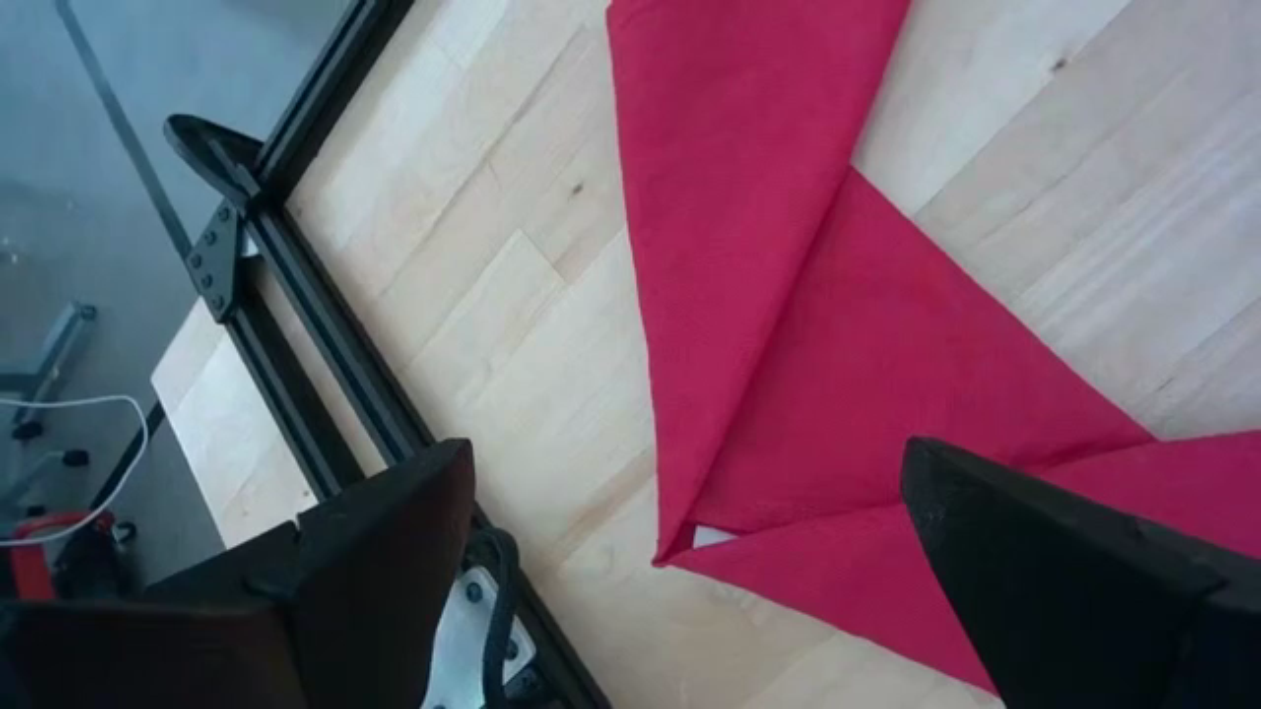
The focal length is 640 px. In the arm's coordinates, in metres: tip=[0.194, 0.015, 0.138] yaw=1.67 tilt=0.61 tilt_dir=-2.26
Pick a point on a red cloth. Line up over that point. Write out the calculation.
Red cloth: at (828, 337)
Where the gripper would land: (836, 434)
Error right in the image ≈ -0.002 m
Error up in the image ≈ 0.037 m
Image right, in the arm's axes = (cos(yaw), sin(yaw)) = (cos(1.67), sin(1.67)) = (-0.099, 0.995)
Image up, in the arm's axes = (-sin(yaw), cos(yaw)) = (-0.995, -0.099)
Move = error right * image right + error up * image up = -0.002 * (-0.099, 0.995) + 0.037 * (-0.995, -0.099) = (-0.037, -0.006) m
Goal = tip + move = (0.194, 0.015) + (-0.037, -0.006) = (0.157, 0.009) m
Distance to move = sqrt((-0.037)^2 + (-0.006)^2) = 0.037 m
Lined up already (within 0.02 m)? 0.037 >= 0.02, so no
